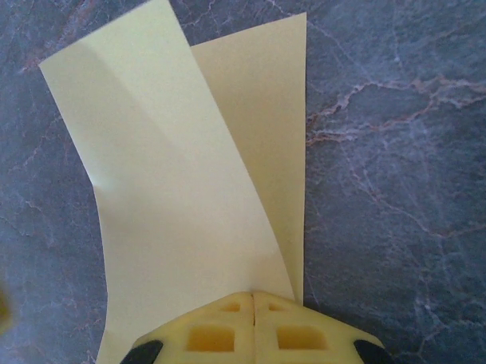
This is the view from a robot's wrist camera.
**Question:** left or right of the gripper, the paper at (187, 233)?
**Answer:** Left

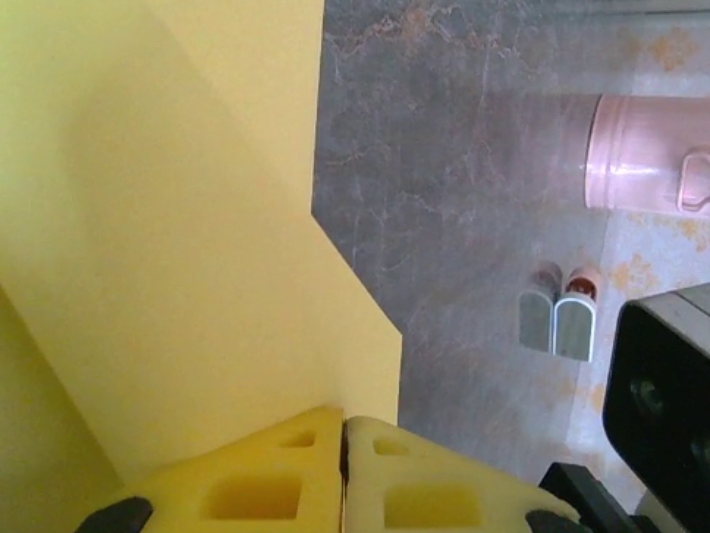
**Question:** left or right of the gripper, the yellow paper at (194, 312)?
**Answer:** Left

